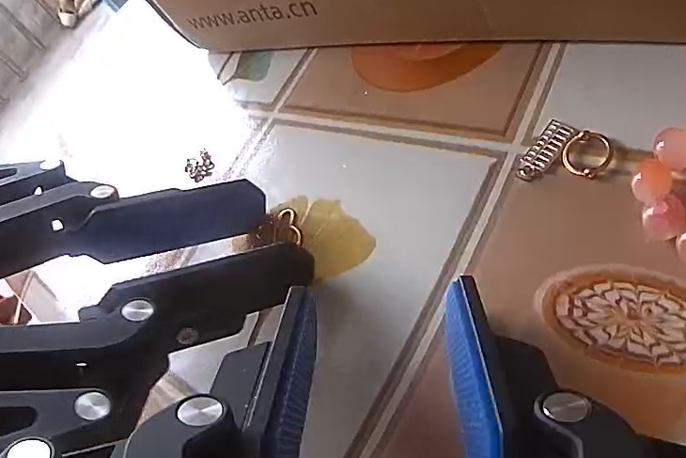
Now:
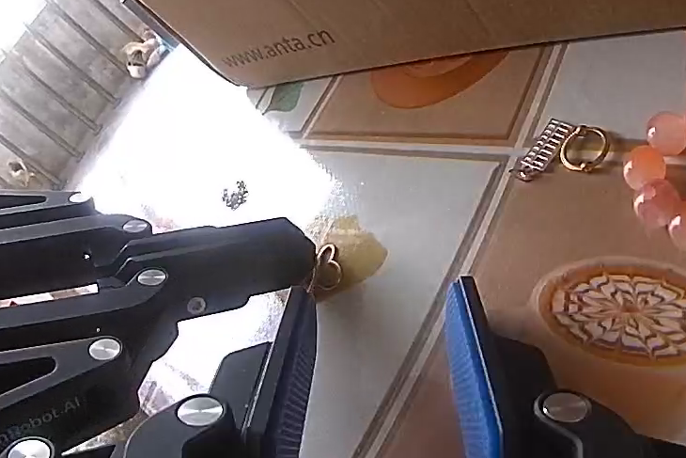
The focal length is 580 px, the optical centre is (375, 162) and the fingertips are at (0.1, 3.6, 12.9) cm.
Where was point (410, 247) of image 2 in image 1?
[401, 238]
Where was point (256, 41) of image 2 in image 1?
[229, 5]
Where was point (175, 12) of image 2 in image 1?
out of view
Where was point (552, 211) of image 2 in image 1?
[553, 213]
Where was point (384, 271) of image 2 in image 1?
[373, 261]
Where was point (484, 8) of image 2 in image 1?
[489, 0]
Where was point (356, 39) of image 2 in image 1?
[342, 13]
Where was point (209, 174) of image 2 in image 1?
[168, 143]
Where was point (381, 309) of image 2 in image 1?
[370, 300]
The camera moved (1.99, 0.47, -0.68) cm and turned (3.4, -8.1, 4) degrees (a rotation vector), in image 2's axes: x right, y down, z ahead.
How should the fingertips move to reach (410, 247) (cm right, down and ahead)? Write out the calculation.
Match in image 1: (401, 238)
Lens distortion: small
Corrected for the turn = (401, 238) rotated by (-3.4, 8.1, -4) degrees = (492, 270)
Shift in x = 492 - 410 = 82 px
Pixels from centre = 492 - 375 = 117 px
Depth = (focal length * move right - pixels from centre * move ahead) / shift = (580 * 1.99 - 117 * (-0.68)) / 82 = (1154.2 - (-79.56)) / 82 = 1233.76 / 82 = 15.0 cm
Right of the camera = (x - centre x) * depth / focal length = (410 - 375) * 15.0 / 580 = 0.9 cm
Down from the camera = (y - centre y) * depth / focal length = (247 - 162) * 15.0 / 580 = 2.2 cm
Offset = (right, down, depth) - fingertips = (0.9, 2.2, 15.0) - (0.1, 3.6, 12.9) = (0.8, -1.4, 2.1) cm
Would closing now pinch that exact spot? no
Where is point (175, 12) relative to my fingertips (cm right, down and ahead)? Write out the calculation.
Match in image 1: out of view, so can't triangulate
Depth by eye ≈ 23.7 cm
Right of the camera ≈ -8.7 cm
Down from the camera ≈ -6.5 cm
Offset = (right, down, depth) - fingertips = (-8.7, -6.5, 23.7) - (0.1, 3.6, 12.9) = (-8.8, -10.1, 10.8) cm
Would closing now pinch that exact spot? no
